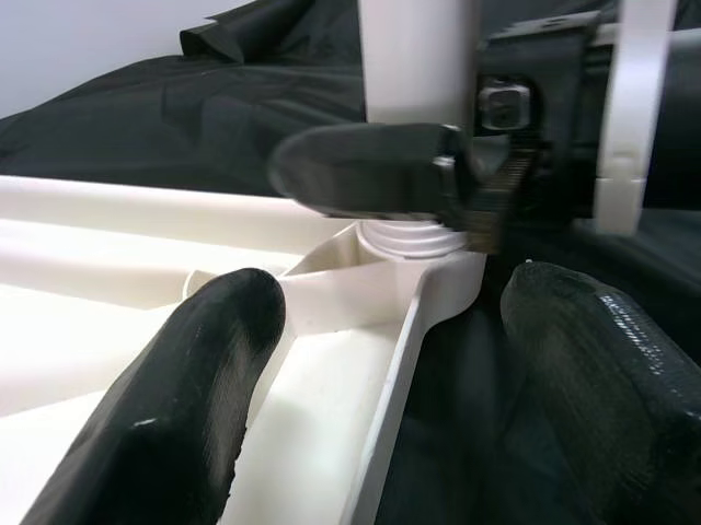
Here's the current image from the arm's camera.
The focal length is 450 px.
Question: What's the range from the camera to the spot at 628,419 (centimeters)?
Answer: 6.1

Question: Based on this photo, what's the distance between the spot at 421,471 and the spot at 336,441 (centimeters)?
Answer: 3.0

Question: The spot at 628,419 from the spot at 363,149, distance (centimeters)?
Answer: 8.9

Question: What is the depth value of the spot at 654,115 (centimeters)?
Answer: 10.3

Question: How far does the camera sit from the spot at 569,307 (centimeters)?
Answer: 7.5

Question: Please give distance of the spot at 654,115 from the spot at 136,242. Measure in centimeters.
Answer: 23.0

